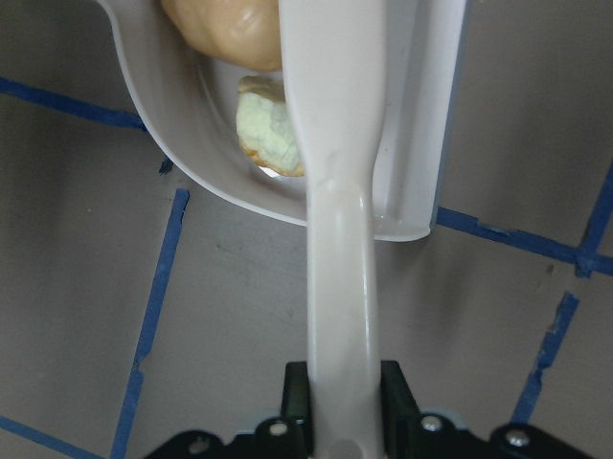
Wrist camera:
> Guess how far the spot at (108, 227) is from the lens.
approximately 31 centimetres
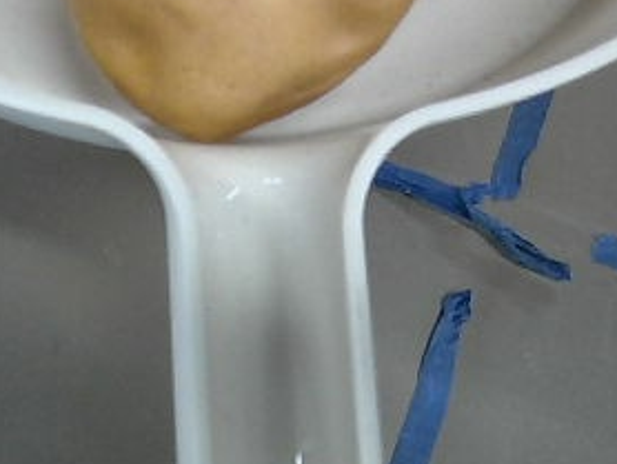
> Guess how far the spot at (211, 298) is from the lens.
approximately 15 centimetres
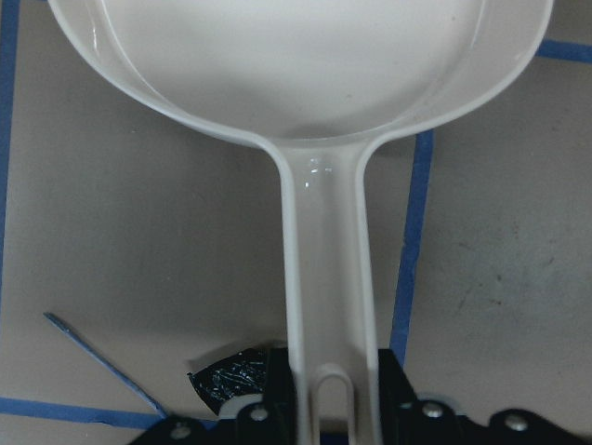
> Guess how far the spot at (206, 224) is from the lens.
approximately 24 centimetres
